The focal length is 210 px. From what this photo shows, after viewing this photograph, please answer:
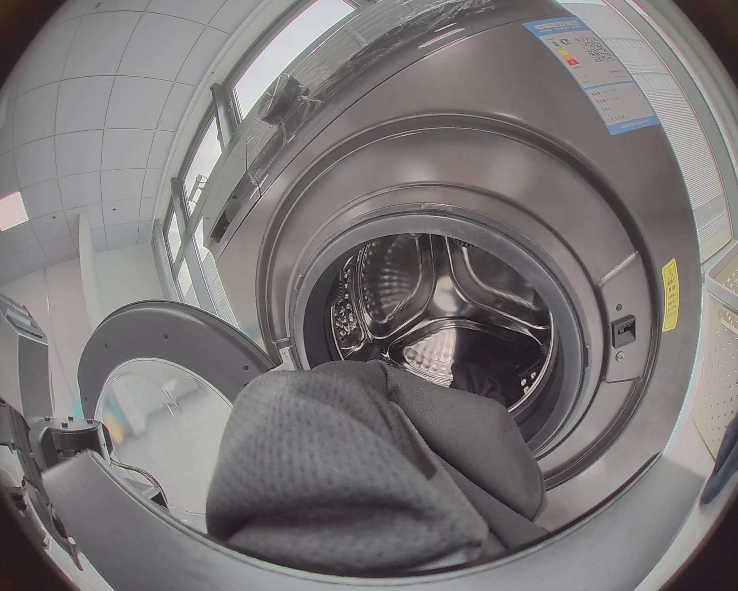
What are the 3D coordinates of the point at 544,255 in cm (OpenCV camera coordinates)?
(11.9, -2.6, 11.3)

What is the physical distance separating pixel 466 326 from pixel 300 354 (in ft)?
1.140

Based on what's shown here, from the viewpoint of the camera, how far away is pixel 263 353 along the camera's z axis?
284mm

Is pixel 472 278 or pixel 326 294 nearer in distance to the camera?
pixel 326 294

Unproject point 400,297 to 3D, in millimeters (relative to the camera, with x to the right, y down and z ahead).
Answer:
(77, 4, 506)

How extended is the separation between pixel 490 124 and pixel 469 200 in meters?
0.057

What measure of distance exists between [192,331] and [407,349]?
470 millimetres

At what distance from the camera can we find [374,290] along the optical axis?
1.819 ft

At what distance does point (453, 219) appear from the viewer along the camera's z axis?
13.5 centimetres

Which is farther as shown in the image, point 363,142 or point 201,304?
point 201,304

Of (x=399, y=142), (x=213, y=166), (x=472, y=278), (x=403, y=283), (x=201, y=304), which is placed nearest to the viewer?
(x=399, y=142)

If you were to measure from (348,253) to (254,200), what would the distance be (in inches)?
5.72

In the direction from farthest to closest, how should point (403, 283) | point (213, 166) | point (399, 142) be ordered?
point (213, 166)
point (403, 283)
point (399, 142)

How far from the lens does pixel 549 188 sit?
99 millimetres

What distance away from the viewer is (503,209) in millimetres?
121

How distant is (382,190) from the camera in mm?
159

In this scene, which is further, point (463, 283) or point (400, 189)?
point (463, 283)

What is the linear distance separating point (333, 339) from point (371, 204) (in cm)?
23.1

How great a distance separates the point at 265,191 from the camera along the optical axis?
0.210 metres

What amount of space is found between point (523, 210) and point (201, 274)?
9.706 ft

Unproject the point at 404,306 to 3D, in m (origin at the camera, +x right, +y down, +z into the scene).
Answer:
(0.087, 0.027, 0.503)

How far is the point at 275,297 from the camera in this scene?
26.6 cm

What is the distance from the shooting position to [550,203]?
0.103 metres
